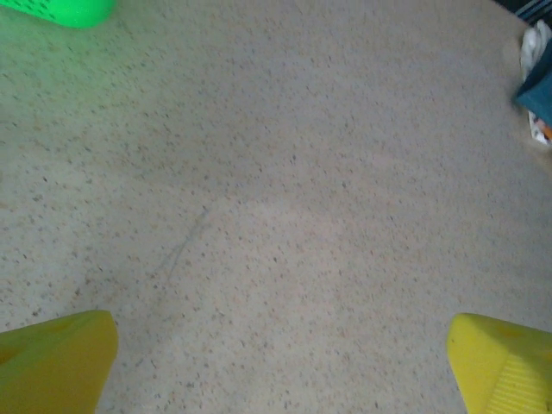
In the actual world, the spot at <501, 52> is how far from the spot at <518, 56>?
5.2 cm.
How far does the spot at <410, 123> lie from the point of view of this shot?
43.1 cm.
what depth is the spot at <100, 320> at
8.7 cm.
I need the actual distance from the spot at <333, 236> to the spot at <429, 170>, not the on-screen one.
17.9 cm.
